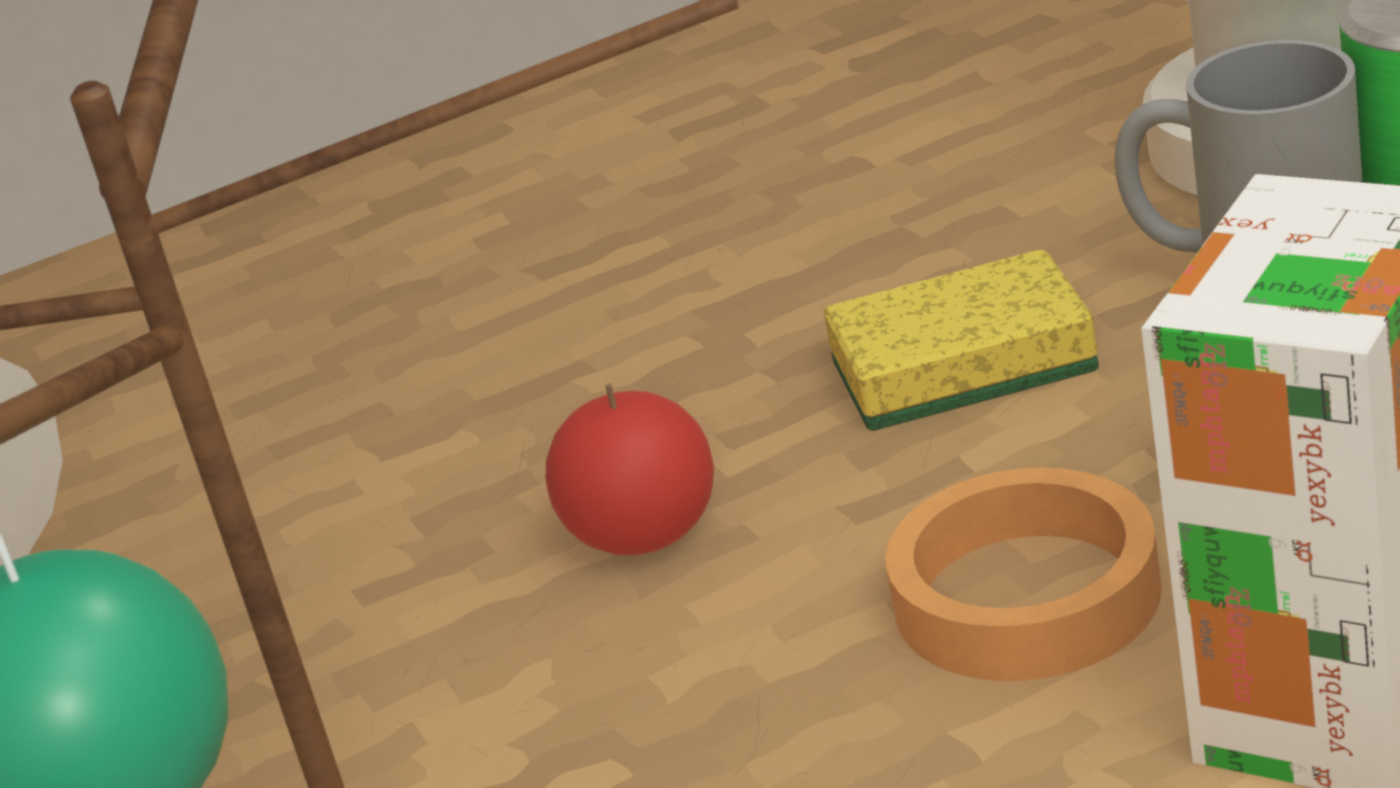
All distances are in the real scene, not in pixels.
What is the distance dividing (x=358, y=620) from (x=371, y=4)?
2.836 metres

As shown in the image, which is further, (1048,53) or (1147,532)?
(1048,53)

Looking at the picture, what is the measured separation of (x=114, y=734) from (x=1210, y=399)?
36.2cm

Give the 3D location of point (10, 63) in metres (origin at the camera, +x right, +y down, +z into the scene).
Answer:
(-1.015, -0.487, 3.821)

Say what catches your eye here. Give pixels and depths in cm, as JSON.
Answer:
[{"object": "sponge", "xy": [960, 339], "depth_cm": 104.8}]

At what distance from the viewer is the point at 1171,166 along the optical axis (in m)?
1.168

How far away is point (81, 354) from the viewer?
49.02 inches

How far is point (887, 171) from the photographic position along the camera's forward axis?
4.094 ft

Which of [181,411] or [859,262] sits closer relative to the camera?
[181,411]

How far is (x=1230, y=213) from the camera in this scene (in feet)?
2.648

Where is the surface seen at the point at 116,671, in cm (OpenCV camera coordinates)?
(-12.0, 5.7, 53.2)

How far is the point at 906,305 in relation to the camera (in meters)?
1.080

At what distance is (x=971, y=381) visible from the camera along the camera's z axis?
105.0 cm

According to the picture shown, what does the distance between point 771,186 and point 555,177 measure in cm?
12.1

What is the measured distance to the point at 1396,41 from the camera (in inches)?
40.11

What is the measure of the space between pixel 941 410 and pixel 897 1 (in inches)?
16.84

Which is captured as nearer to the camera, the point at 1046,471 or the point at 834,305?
the point at 1046,471

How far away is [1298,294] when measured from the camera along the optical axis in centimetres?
75.9
